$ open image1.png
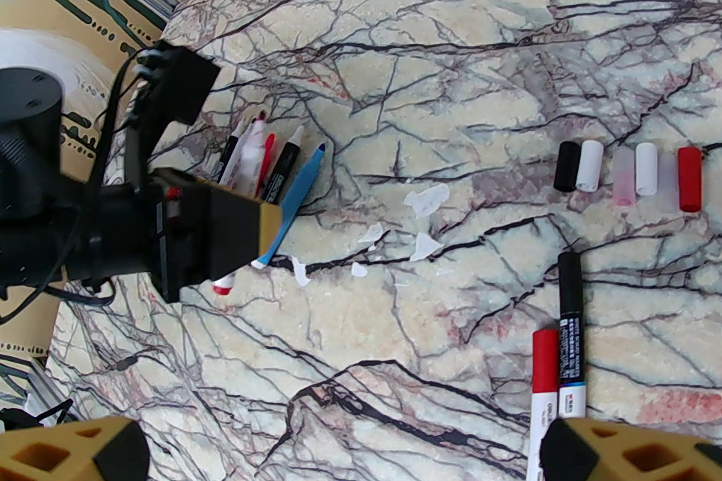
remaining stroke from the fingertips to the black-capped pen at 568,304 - 0.13 metres
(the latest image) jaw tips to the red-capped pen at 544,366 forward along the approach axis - 0.11 metres
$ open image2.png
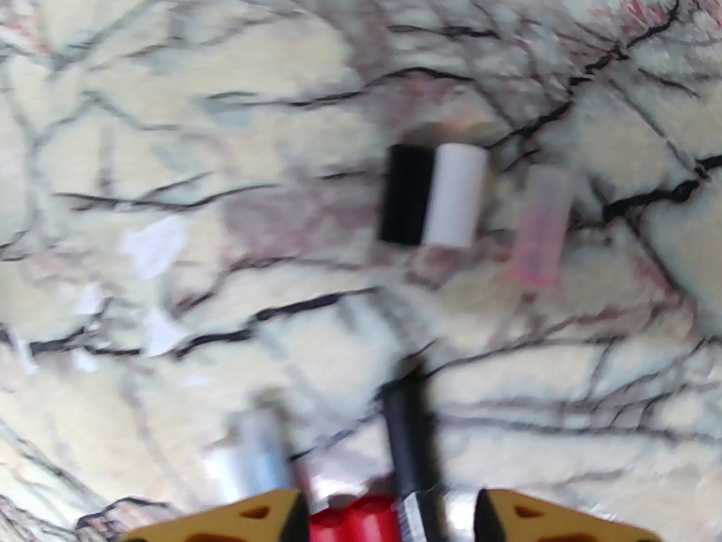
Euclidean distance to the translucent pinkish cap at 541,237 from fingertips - 0.09 metres
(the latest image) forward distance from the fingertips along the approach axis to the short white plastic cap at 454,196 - 0.08 metres
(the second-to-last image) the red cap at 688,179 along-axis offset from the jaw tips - 0.15 metres
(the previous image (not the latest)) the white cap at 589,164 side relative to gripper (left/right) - right
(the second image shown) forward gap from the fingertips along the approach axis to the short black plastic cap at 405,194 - 0.09 metres
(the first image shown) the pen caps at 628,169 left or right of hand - right
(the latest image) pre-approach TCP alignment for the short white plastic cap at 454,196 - right by 0.02 metres; up by 0.02 metres
